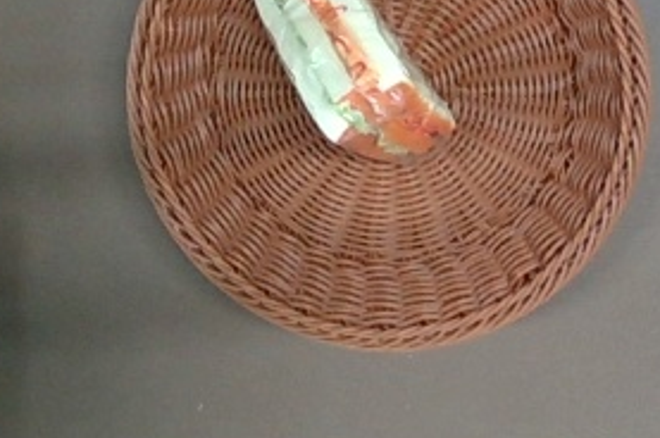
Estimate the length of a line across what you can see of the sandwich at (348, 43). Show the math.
Actual span ≈ 5.6 cm
Opposite edges: (294, 83), (383, 19)
Apparent span = √((383 − 294)² + (83 − 19)²) = 110 px
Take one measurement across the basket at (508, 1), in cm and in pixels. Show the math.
Actual span ≈ 29.4 cm
Opposite edges: (127, 90), (649, 90)
Apparent span = 649 − 127 = 522 px
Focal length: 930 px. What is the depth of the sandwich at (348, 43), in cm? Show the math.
Depth = focal length × actual span / apparent span = 930 × 5.6 / 110 = 47.3 cm
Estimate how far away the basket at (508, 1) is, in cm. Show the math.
Depth = focal length × actual span / apparent span = 930 × 29.4 / 522 = 52.4 cm
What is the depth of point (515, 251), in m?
0.56
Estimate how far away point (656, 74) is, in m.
0.57
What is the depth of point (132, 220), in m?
0.59
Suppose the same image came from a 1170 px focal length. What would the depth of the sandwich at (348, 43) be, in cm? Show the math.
Depth = focal length × actual span / apparent span = 1170 × 5.6 / 110 = 59.6 cm
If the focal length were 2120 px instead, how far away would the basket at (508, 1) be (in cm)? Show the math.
Depth = focal length × actual span / apparent span = 2120 × 29.4 / 522 = 119.4 cm
